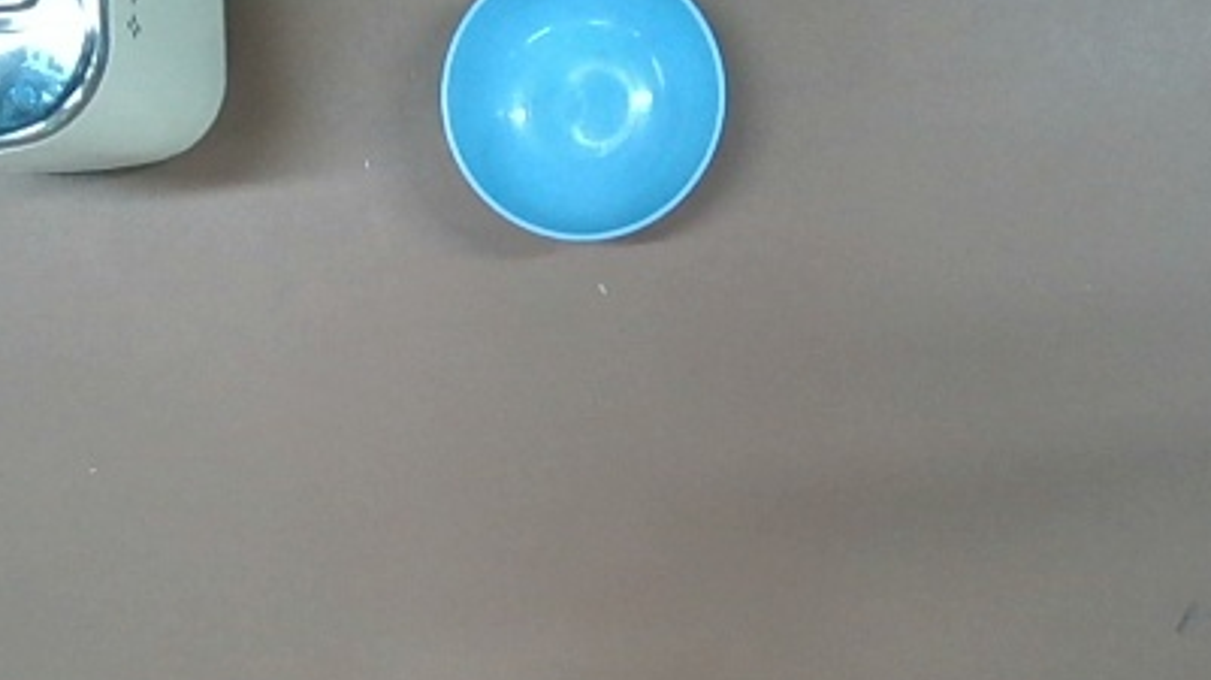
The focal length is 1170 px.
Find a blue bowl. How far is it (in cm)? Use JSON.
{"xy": [587, 64], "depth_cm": 59.2}
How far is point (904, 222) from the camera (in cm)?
61.8
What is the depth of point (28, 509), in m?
0.651
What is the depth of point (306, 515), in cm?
64.9
